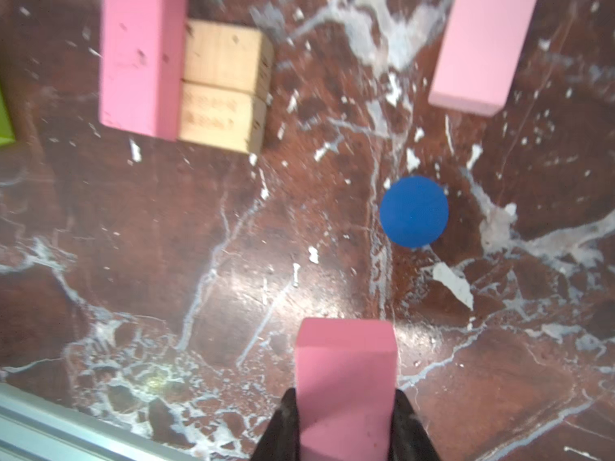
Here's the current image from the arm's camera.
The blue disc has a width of 3.0 cm.
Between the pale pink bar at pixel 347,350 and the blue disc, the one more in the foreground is the pale pink bar.
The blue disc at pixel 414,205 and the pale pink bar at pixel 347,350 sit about 7.0 cm from each other.
